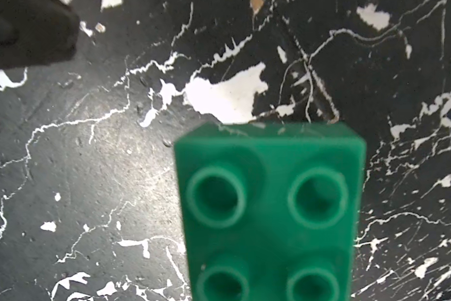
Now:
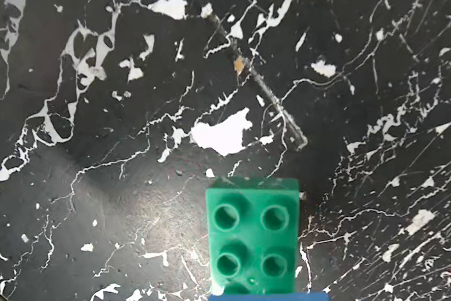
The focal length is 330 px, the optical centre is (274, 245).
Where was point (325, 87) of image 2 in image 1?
[371, 44]
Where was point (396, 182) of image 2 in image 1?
[447, 181]
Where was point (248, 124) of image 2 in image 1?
[262, 86]
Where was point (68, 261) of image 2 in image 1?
[25, 241]
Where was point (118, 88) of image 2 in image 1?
[87, 18]
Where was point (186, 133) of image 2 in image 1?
[178, 90]
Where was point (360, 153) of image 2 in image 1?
[406, 140]
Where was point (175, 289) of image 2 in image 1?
[156, 285]
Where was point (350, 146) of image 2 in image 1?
[394, 129]
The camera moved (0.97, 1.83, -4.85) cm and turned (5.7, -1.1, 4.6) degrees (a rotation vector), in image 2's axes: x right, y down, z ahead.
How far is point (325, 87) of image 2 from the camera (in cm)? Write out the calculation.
Match in image 1: (371, 44)
Lens distortion: small, but non-square pixels can throw off triangulation
Estimated depth ~ 20.7 cm
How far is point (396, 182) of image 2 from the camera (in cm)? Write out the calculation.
Match in image 1: (447, 181)
Lens distortion: small
Corrected for the turn = (447, 181) rotated by (-5.7, 1.1, -4.6) degrees = (448, 200)
Disparity in x = 448 - 396 = 52 px
Pixels from centre = 448 - 274 = 174 px
Depth = (focal length * move right - pixels from centre * move ahead) / disparity = (330 * 0.97 - 174 * (-4.85)) / 52 = (320.1 - (-843.9)) / 52 = 1164 / 52 = 22.4 cm
